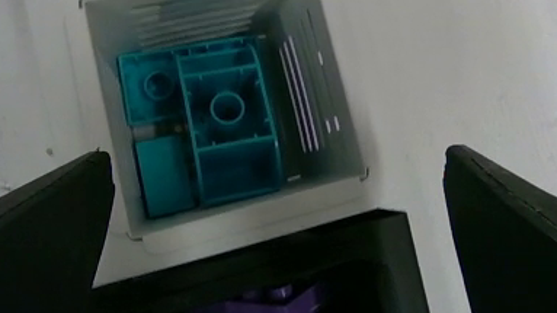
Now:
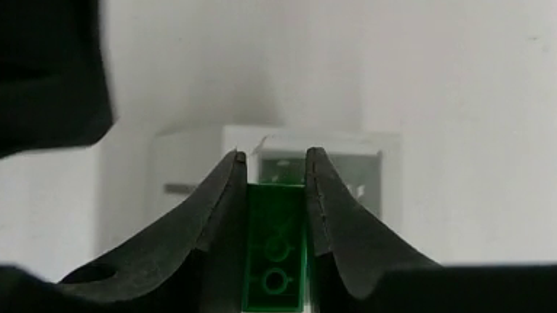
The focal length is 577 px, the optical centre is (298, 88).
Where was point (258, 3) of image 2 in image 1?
out of view
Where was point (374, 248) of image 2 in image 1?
on the gripper
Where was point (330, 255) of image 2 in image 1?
on the gripper
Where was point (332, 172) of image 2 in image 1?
on the gripper
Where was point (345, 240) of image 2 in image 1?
on the gripper
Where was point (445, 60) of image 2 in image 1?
out of view
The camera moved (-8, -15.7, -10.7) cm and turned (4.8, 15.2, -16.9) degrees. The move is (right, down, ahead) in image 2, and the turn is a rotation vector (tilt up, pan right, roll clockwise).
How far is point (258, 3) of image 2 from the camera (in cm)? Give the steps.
In image 1: out of view, so can't triangulate
Depth by eye ~ 43.5 cm
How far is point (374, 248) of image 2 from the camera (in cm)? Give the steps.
In image 1: it moves with the camera, so can't triangulate
Depth by eye ~ 8.3 cm
